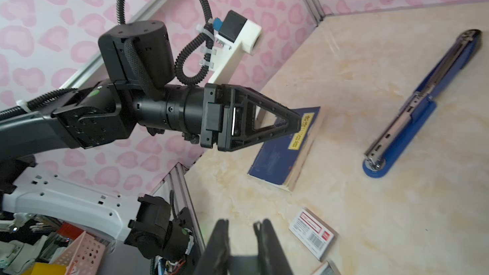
### From which side of the photo should a sideways-moving cover start so that the dark blue book stays visible longer than the blue stapler, right or left?
right

### To crop this photo so the blue stapler stays in but the dark blue book is cut off, which side should I trim from, right or left?
left

